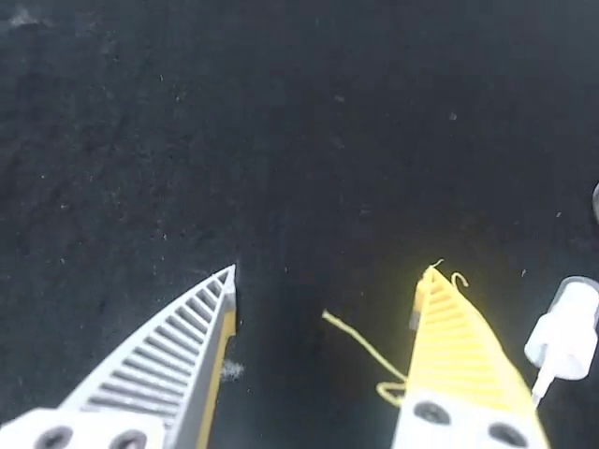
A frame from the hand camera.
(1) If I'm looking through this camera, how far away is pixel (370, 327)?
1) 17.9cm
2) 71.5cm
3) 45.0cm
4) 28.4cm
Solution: 1
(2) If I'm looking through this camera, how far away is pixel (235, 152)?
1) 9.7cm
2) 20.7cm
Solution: 2
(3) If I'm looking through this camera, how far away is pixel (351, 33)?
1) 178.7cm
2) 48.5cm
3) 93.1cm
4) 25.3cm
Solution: 4
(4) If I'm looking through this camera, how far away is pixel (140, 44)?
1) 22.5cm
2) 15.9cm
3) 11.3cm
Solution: 1
